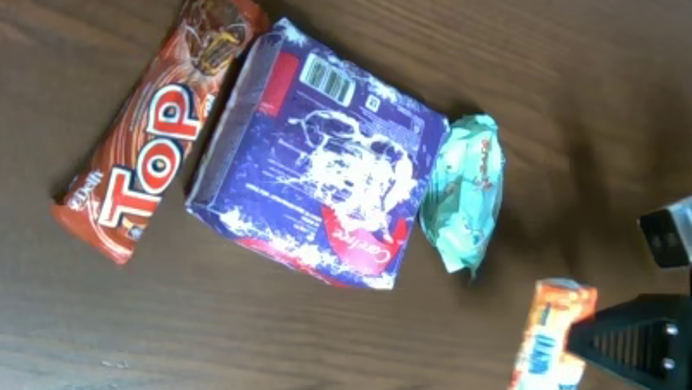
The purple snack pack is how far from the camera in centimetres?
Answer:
32cm
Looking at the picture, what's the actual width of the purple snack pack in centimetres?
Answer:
13cm
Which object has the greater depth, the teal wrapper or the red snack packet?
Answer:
the teal wrapper
